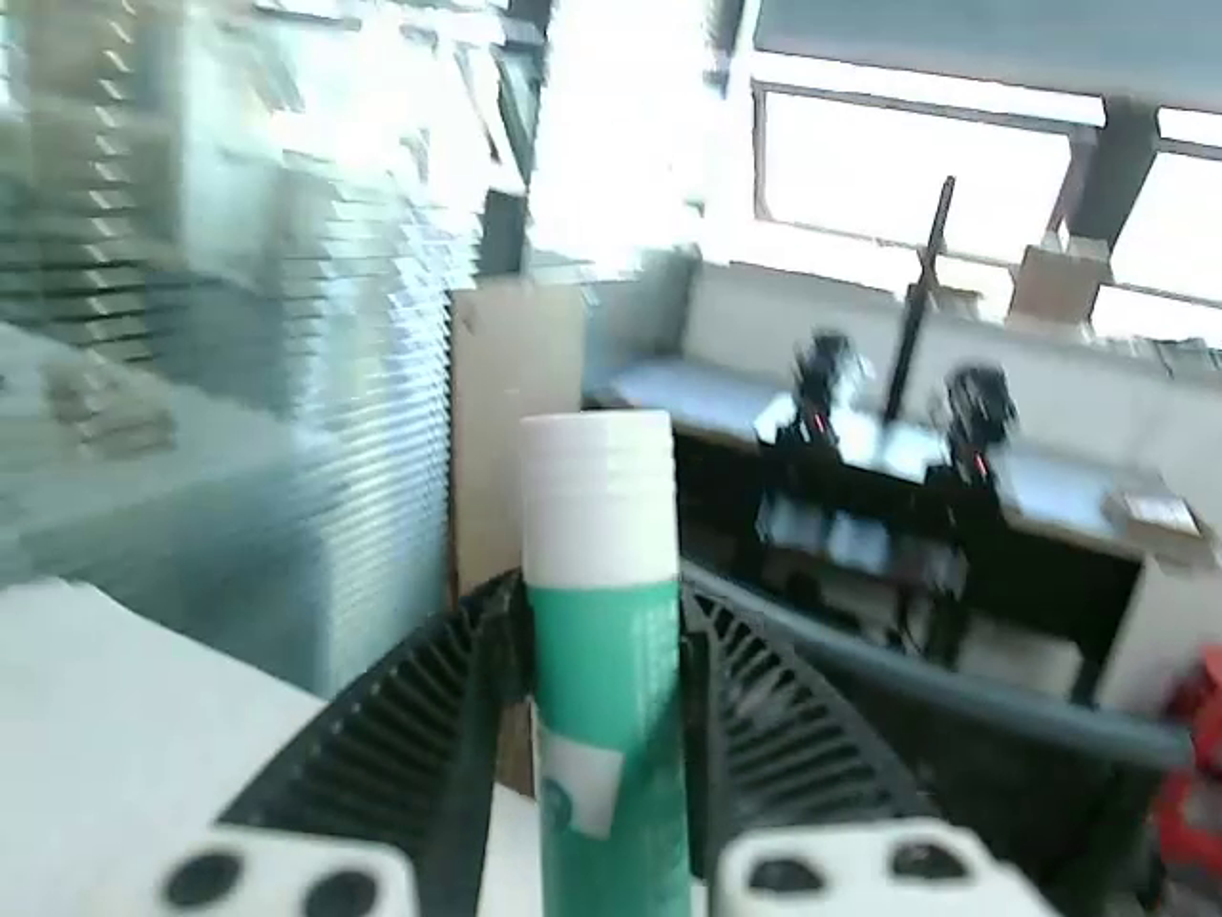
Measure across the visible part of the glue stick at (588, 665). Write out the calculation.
True span ≈ 2.1 cm
Opposite edges: (533, 667), (678, 662)
Span in pixels = √((678 − 533)² + (667 − 662)²) = 145 px
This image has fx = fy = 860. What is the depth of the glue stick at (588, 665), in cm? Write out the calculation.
Distance = focal length × true span ÷ span in pixels = 860 × 2.1 ÷ 145 = 12.5 cm
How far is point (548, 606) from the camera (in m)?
0.122
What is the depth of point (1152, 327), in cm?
154.6
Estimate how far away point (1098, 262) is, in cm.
154.8
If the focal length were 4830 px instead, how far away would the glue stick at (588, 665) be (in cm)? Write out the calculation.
Distance = focal length × true span ÷ span in pixels = 4830 × 2.1 ÷ 145 = 70.0 cm
